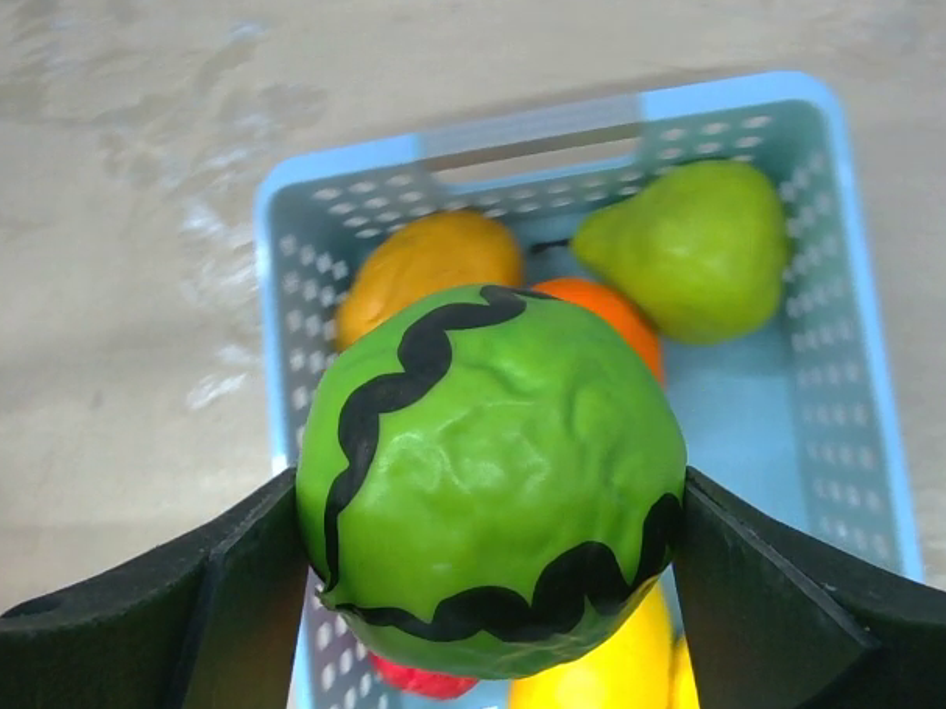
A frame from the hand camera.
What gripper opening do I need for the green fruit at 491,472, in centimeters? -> ~7.1 cm.
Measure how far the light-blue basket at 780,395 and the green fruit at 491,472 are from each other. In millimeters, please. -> ~224 mm.
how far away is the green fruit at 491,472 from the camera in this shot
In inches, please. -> ~4.4 in.
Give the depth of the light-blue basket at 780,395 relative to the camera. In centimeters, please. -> ~29.7 cm.
